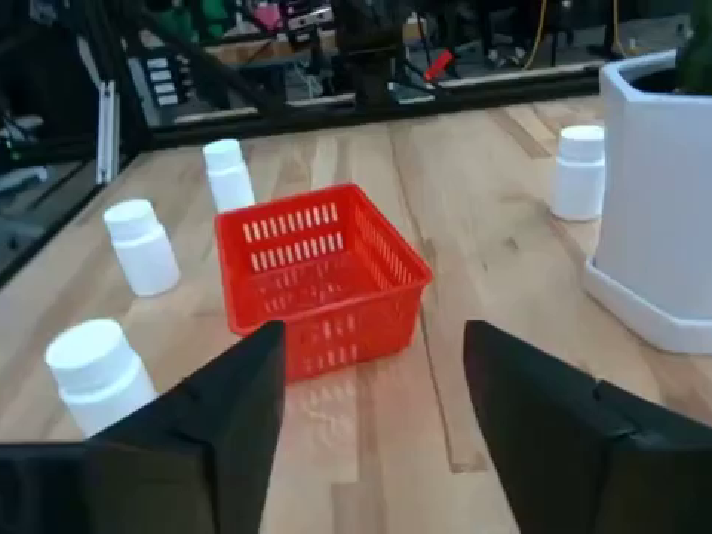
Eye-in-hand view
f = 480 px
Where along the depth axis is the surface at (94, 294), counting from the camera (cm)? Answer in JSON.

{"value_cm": 39.7}

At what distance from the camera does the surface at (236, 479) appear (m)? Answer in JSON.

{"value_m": 0.068}

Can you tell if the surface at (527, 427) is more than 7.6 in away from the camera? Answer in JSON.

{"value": false}

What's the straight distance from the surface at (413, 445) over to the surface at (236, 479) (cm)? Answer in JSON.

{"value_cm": 19.1}

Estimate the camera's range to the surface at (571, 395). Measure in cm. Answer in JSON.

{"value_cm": 7.2}

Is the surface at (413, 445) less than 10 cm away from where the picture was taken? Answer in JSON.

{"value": false}

